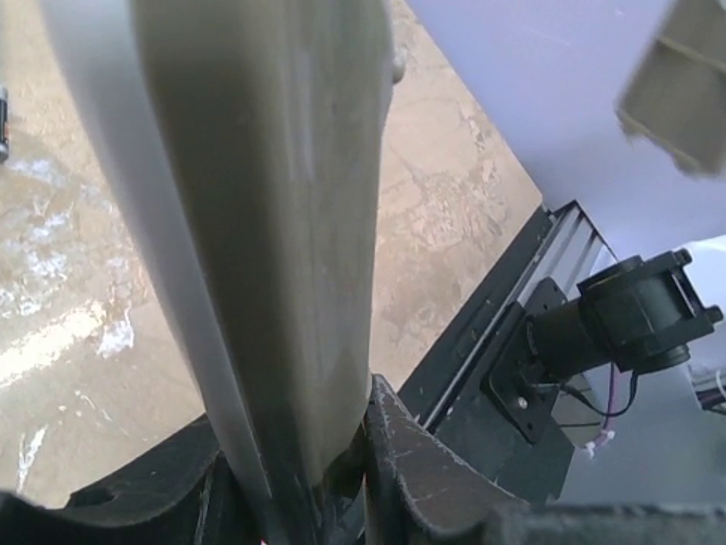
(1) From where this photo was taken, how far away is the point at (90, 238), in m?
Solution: Approximately 0.311 metres.
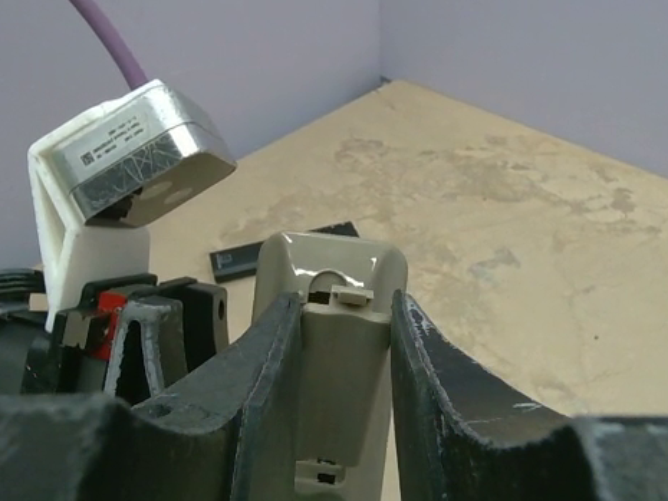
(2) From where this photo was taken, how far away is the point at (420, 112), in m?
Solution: Approximately 0.795 metres.
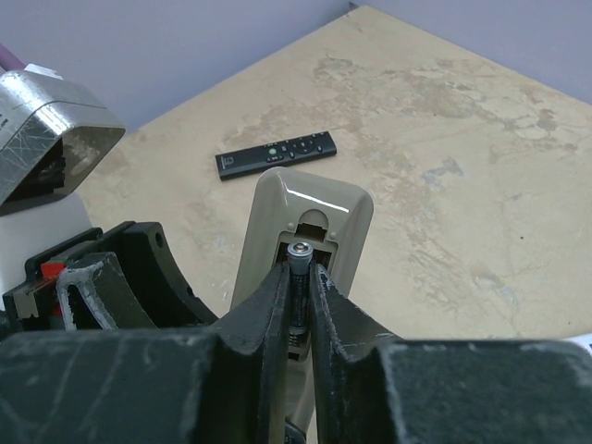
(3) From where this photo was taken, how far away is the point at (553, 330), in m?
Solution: Approximately 0.341 metres.
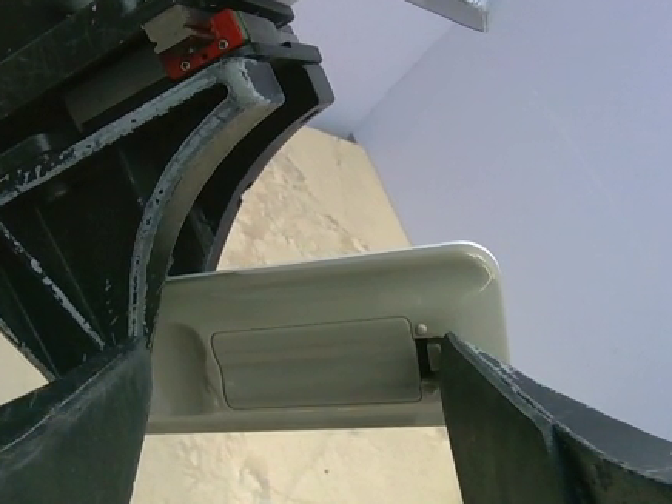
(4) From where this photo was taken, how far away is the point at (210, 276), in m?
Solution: Approximately 0.166 metres.
